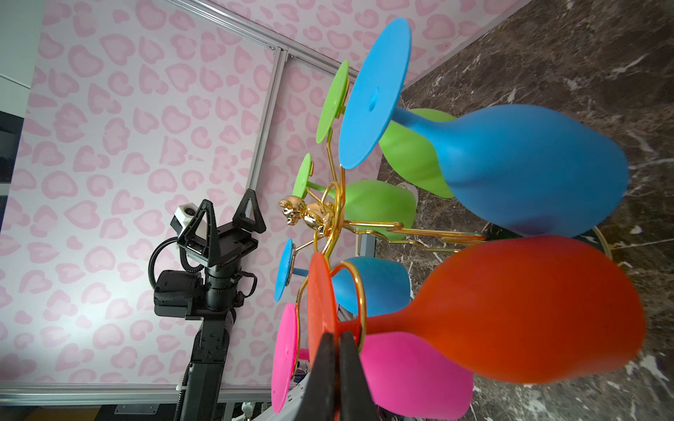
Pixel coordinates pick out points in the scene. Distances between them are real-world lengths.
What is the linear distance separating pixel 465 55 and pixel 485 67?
3.29 inches

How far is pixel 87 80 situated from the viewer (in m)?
0.612

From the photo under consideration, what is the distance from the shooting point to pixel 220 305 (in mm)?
428

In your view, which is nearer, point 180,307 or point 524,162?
point 524,162

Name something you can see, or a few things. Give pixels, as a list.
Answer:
- red wine glass [511,309]
- wine glass rack [330,218]

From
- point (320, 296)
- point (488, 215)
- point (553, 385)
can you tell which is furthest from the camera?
point (553, 385)

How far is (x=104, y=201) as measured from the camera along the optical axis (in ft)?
2.108

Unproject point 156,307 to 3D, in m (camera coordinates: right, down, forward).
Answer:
(-0.297, 0.148, 0.390)

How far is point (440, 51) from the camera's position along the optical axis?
0.603 m

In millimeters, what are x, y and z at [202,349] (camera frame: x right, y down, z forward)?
(-229, 222, 406)

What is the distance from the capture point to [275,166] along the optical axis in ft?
2.511

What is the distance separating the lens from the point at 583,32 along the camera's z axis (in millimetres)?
313

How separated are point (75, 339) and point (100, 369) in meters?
0.103

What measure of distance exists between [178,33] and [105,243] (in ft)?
1.909

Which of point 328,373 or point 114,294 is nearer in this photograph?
point 328,373

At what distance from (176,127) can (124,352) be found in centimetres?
62.7

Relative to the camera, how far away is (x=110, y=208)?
2.124 feet

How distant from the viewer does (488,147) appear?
0.465 ft
